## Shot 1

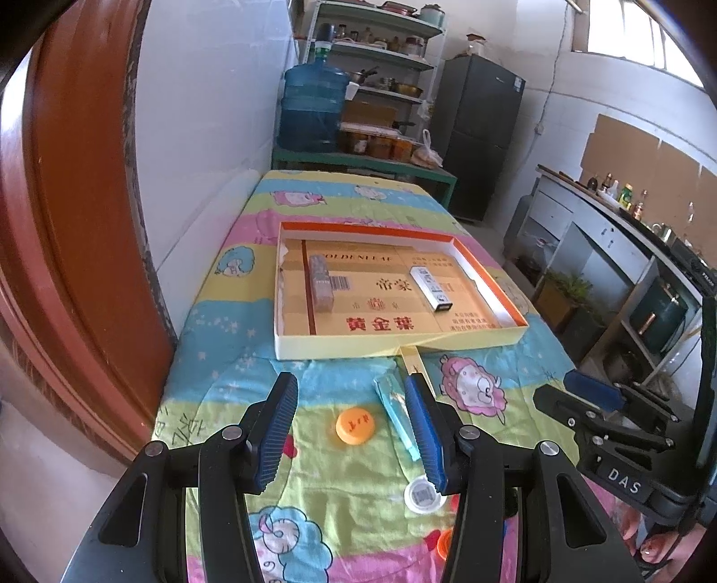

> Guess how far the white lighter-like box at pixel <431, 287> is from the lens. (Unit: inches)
13.9
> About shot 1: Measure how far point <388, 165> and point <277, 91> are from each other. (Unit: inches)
21.7
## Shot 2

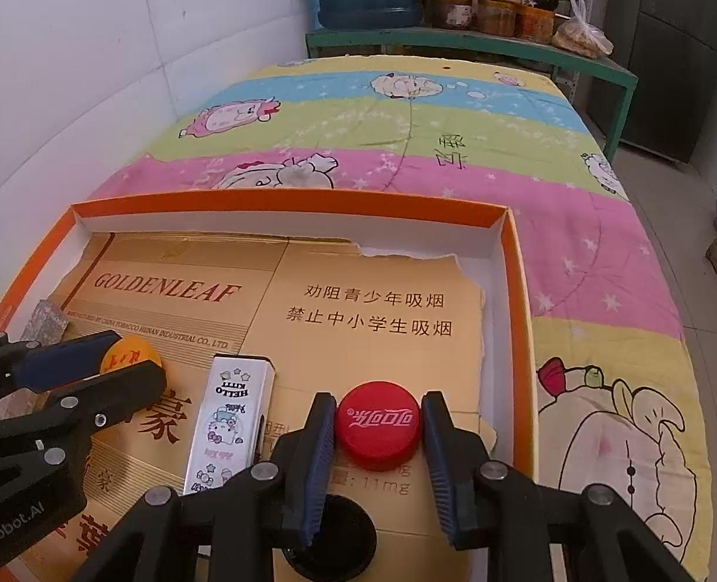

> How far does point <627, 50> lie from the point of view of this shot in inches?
40.5
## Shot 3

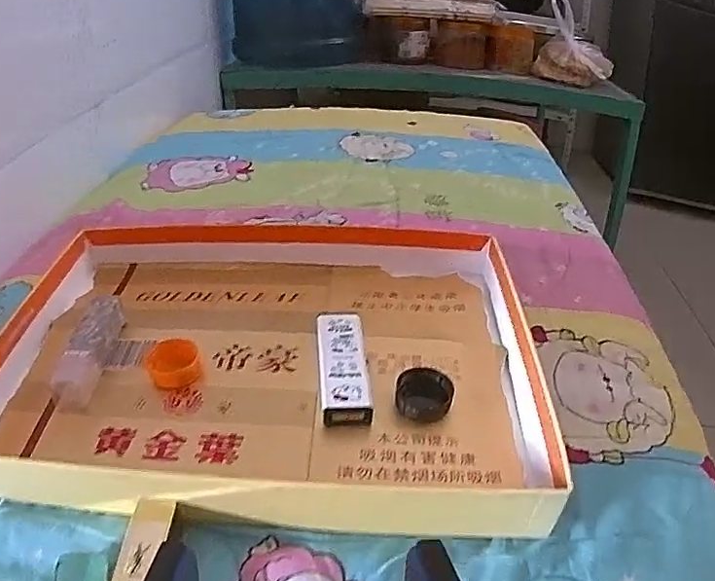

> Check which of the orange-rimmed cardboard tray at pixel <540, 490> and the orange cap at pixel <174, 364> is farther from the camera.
orange cap
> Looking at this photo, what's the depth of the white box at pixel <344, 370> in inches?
12.2
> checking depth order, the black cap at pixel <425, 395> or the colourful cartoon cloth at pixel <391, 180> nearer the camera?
black cap
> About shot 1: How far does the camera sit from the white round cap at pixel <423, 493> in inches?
6.7
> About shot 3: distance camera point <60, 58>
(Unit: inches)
20.3
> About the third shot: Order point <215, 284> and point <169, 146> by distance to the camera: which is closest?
point <215, 284>
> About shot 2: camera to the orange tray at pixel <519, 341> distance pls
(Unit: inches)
4.6
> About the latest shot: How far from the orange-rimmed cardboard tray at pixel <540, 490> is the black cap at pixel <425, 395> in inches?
3.6
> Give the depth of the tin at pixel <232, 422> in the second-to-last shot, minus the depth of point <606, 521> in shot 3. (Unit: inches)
-5.2
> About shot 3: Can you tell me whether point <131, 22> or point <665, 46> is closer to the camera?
point <131, 22>
